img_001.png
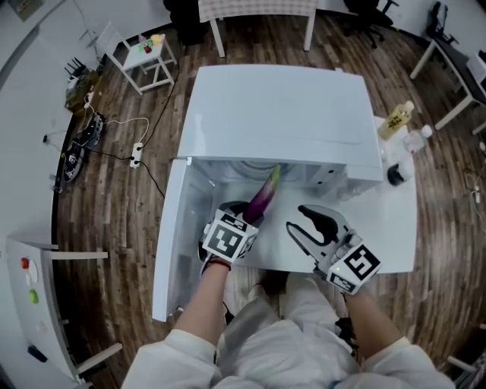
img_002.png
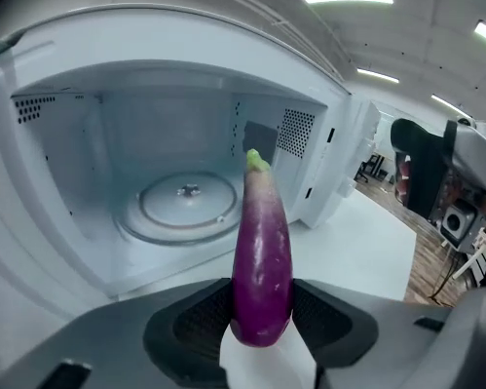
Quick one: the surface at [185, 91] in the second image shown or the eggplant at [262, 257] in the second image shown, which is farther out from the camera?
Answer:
the surface at [185, 91] in the second image shown
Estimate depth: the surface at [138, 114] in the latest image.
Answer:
10.3 inches
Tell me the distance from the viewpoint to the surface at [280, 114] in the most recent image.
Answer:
9.1 inches
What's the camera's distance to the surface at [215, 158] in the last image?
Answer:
15.9 inches
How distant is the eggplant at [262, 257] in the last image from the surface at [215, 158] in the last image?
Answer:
14.1 inches
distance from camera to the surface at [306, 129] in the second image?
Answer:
7.7 inches
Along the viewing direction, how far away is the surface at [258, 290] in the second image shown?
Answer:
3.0 inches
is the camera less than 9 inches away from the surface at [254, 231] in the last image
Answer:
yes
